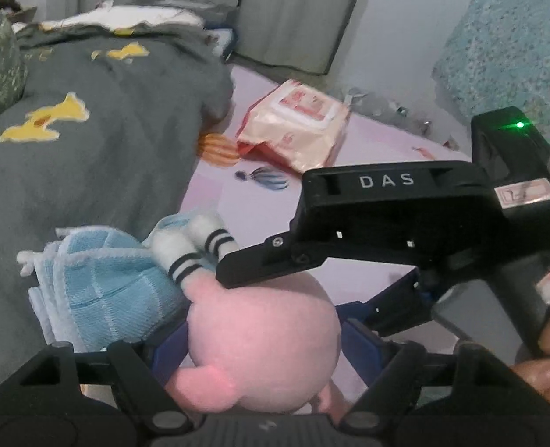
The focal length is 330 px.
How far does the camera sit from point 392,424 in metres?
0.055

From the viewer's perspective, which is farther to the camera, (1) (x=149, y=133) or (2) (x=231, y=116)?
(2) (x=231, y=116)

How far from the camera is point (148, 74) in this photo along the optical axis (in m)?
0.311

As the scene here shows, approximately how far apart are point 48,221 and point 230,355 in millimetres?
140

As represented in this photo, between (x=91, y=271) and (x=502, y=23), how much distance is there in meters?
1.918

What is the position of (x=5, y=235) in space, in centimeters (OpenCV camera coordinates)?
(-15.8, 0.4, 14.3)

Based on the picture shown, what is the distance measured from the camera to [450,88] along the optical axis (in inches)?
61.26

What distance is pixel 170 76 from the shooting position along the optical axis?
1.088 ft

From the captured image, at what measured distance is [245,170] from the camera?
0.364 meters

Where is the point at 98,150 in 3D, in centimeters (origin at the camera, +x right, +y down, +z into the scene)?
(-13.0, -5.7, 21.4)

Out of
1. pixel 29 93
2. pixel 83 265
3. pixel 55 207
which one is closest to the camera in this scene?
pixel 83 265

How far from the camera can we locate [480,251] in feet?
0.406

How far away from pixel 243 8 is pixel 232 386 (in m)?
2.298

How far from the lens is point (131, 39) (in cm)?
38.5

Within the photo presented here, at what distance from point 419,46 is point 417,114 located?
1.463 feet

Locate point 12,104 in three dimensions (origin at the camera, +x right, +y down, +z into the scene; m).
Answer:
(-0.312, -0.151, 0.276)

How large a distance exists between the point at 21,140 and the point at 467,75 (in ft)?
6.221

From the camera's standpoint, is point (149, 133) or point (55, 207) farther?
point (149, 133)

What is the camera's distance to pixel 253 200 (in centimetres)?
33.4

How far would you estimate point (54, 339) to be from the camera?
128 mm

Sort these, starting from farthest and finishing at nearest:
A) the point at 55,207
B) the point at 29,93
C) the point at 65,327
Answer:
the point at 29,93
the point at 55,207
the point at 65,327

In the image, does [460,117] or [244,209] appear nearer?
[244,209]

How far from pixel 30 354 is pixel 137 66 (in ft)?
1.010
